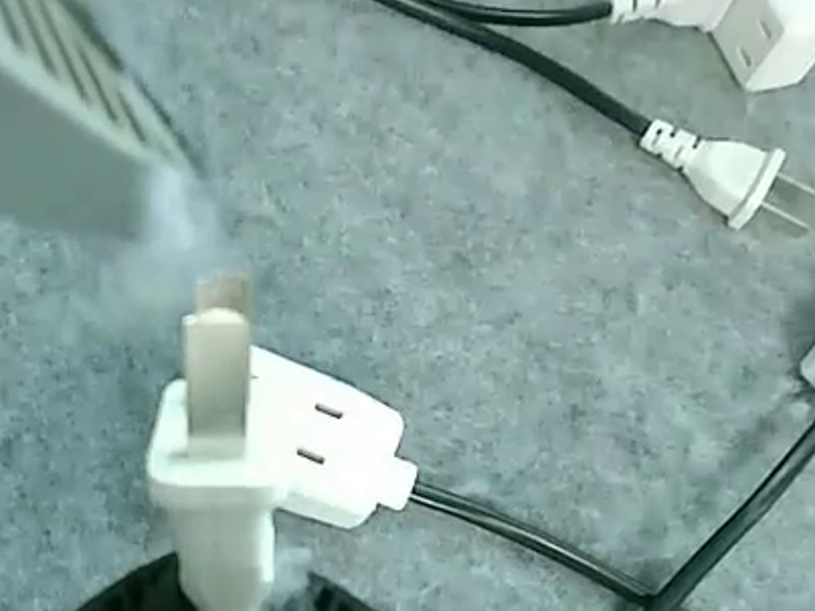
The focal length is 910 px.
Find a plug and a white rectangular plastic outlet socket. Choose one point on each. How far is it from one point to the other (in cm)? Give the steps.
Plug: at (741, 179), depth ≈ 26.0 cm
White rectangular plastic outlet socket: at (785, 17), depth ≈ 26.2 cm
Offset in the image plane ≈ 4.9 cm
Depth offset = 26.2 - 26.0 = 0.2 cm
Total distance = sqrt(offset in the image plane^2 + depth offset^2) = sqrt(4.9^2 + 0.2^2) = 4.9 cm
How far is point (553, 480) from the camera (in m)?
0.23
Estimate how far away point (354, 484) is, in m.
0.20
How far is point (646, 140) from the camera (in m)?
0.27
